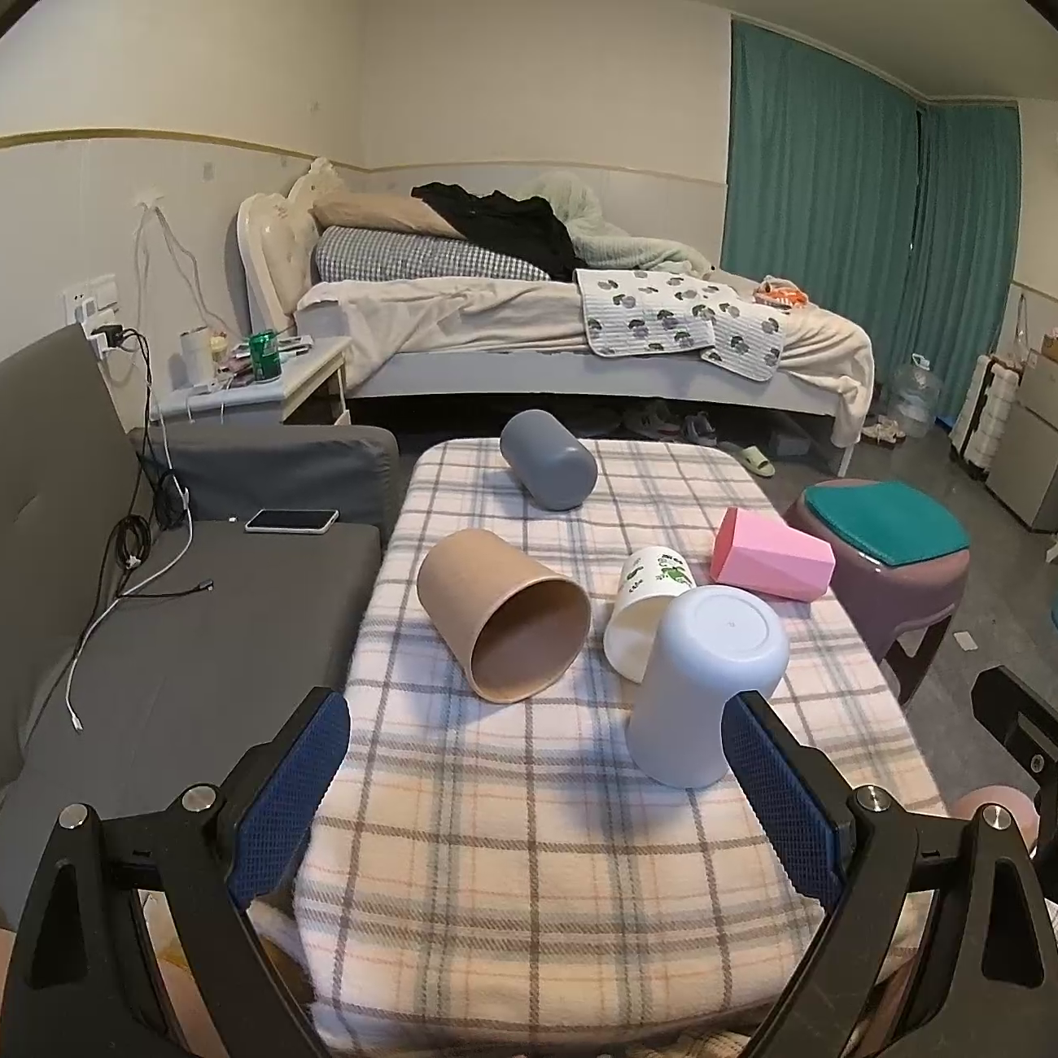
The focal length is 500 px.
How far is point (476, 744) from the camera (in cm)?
28.2
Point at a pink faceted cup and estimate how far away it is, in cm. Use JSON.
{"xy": [771, 553], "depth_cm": 36.0}
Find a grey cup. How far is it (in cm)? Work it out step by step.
Position in the image: (548, 461)
Edge pixels: (520, 488), (572, 435)
Apparent size = √((572 − 520)² + (488 − 435)²) = 74 px
True size ≈ 7.2 cm
Depth = focal length × true size ÷ apparent size = 500 × 7.2 ÷ 74 = 48.6 cm
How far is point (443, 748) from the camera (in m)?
0.28
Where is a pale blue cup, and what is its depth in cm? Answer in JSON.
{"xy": [702, 684], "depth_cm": 21.3}
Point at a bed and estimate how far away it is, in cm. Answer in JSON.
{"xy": [576, 325], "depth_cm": 139.4}
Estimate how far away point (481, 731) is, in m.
0.29
